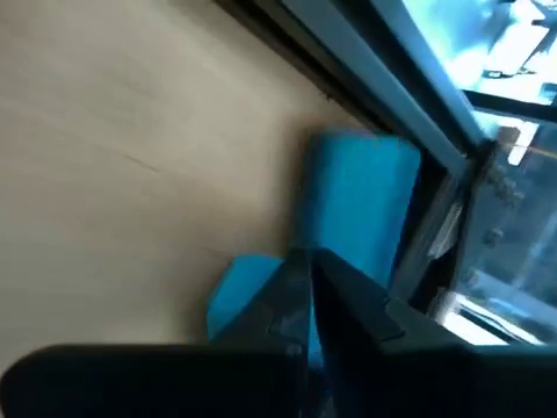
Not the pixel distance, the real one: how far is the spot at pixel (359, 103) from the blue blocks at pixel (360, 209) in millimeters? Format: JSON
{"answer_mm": 31}
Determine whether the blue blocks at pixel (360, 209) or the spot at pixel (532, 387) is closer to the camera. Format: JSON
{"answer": "spot at pixel (532, 387)"}
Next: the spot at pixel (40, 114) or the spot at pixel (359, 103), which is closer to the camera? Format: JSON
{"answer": "spot at pixel (40, 114)"}
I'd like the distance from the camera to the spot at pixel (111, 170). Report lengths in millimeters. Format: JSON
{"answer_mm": 71}
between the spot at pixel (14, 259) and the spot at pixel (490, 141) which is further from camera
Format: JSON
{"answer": "spot at pixel (490, 141)"}
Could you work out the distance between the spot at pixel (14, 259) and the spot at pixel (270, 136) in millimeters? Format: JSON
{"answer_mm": 59}
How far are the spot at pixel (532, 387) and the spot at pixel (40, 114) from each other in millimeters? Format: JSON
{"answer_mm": 74}
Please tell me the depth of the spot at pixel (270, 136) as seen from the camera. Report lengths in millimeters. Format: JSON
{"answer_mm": 92}
